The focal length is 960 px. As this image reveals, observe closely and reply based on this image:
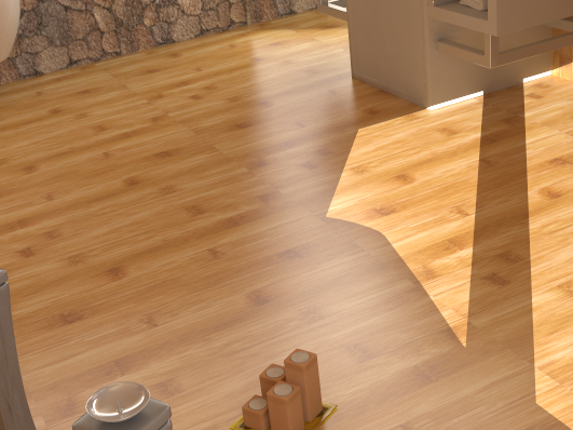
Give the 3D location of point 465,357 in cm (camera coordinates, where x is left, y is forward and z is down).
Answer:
(-34, 184, 27)

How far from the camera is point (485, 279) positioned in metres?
2.09

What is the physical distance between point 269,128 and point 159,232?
746 mm

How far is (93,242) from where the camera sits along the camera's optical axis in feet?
8.06

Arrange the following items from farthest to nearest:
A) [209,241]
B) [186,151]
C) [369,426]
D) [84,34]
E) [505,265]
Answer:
[84,34], [186,151], [209,241], [505,265], [369,426]

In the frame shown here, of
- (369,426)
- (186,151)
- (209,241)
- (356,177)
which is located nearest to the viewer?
(369,426)

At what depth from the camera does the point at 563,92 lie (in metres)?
3.09

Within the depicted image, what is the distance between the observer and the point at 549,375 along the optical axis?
1.76 m

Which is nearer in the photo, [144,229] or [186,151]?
[144,229]

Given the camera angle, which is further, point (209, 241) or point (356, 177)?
point (356, 177)

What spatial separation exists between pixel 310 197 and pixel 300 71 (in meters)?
1.13

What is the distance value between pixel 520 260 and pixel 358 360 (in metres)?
0.51

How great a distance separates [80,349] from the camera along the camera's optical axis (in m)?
2.00

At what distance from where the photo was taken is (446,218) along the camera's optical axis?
2.37 metres

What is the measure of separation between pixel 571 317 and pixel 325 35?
2.33 m

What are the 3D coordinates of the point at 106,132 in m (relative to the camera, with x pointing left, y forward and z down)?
(0.61, 3.21, -0.28)

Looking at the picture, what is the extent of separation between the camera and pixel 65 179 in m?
2.86

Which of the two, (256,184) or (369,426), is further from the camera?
(256,184)

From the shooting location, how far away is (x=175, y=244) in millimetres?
2397

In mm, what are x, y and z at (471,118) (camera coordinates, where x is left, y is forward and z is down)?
(-570, 2970, -299)

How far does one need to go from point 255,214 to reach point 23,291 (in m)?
0.62

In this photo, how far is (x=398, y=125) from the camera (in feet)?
9.77

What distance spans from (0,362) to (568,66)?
235 centimetres
